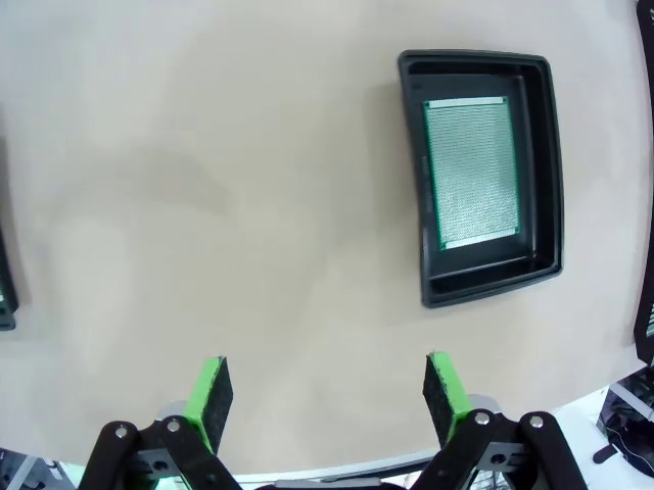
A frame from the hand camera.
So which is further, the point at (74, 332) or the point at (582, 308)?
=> The point at (582, 308)
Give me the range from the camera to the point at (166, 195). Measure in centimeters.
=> 25.9 cm
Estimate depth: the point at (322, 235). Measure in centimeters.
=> 28.1 cm
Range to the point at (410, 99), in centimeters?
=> 23.4 cm
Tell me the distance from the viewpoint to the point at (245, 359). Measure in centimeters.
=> 29.9 cm
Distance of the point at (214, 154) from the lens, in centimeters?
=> 25.7 cm
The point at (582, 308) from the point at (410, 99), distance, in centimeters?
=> 29.7 cm
